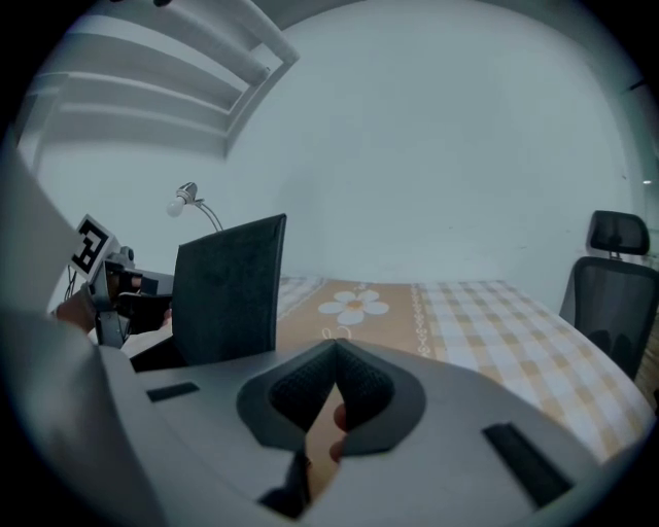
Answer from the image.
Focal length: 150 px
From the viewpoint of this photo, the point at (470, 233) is 38.7 centimetres away.
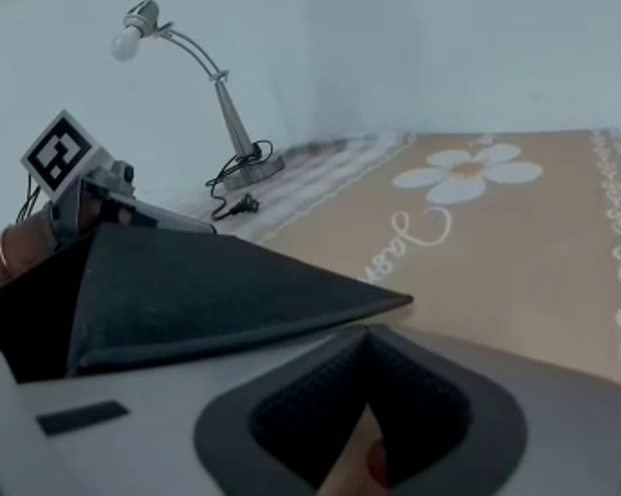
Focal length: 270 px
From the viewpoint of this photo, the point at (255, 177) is 58.3 centimetres away.
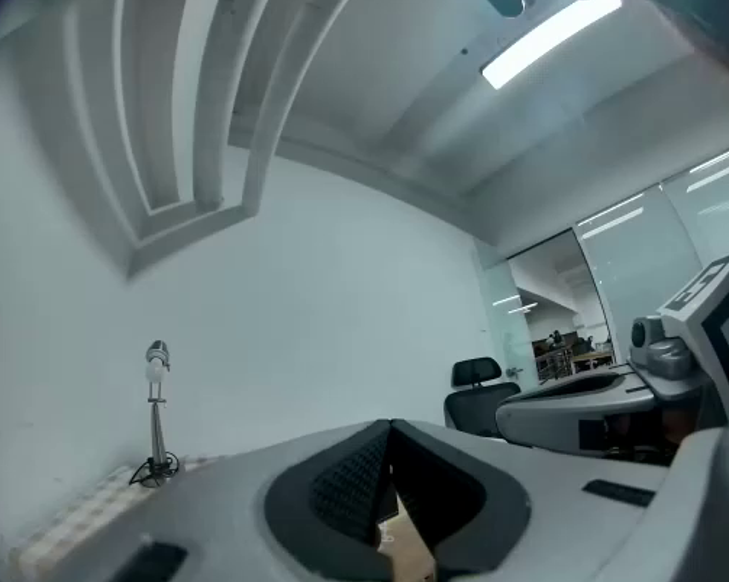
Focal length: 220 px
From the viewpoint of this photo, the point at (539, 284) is 364.7 centimetres away.
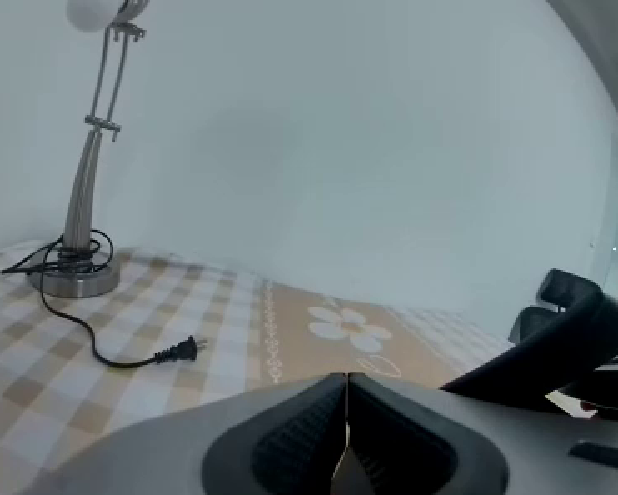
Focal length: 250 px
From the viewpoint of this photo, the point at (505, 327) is 83.4 centimetres away.
